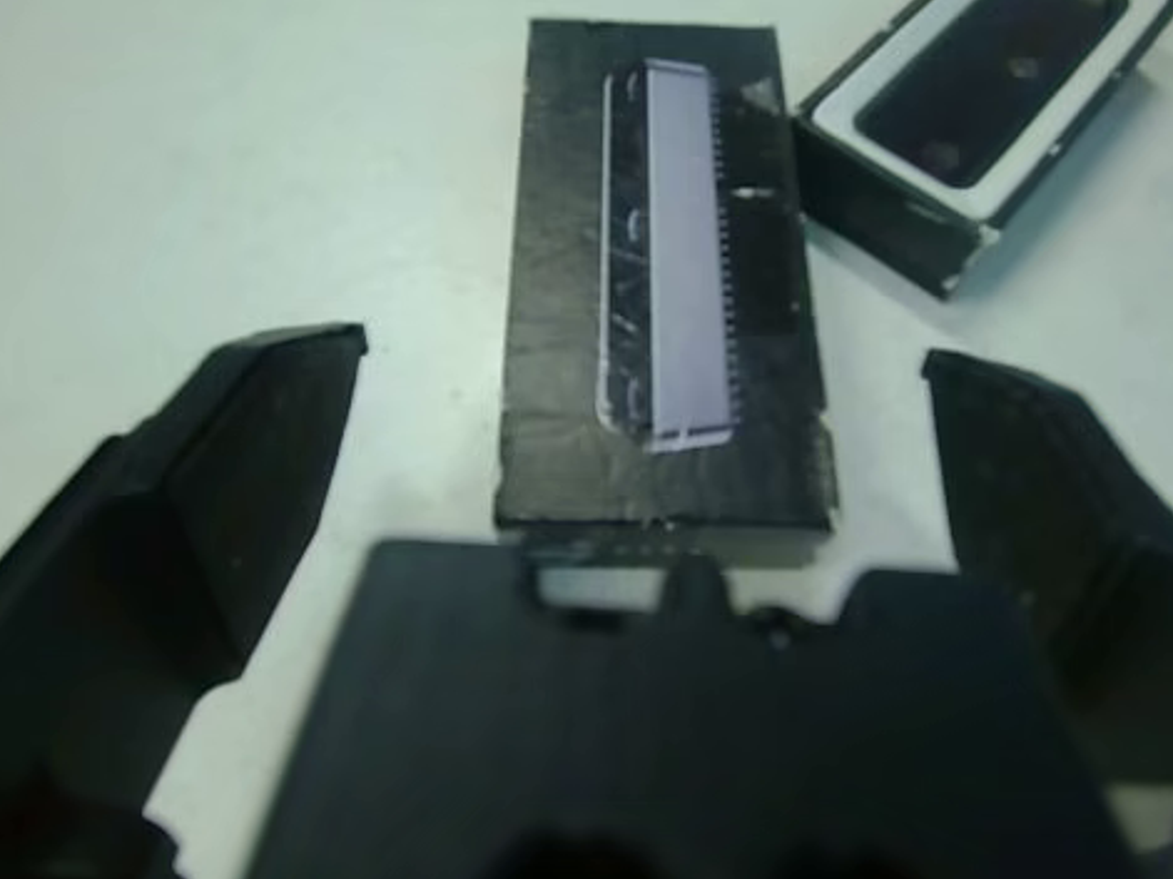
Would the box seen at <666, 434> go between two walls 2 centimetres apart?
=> no
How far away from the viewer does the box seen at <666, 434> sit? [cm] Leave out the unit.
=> 11.6
